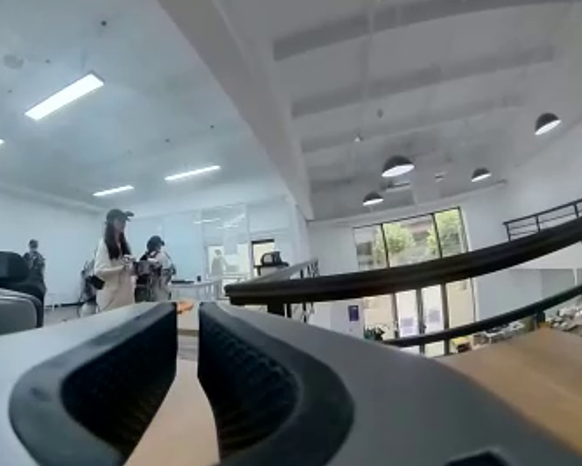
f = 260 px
Could you tell me how far apart the surface at (348, 6) and the surface at (420, 46) really are? Answer in cm.
166 cm
distance from camera to the surface at (191, 234)? Answer in cm.
614 cm
What's the camera depth reading for the surface at (348, 6)? Answer in cm.
272 cm
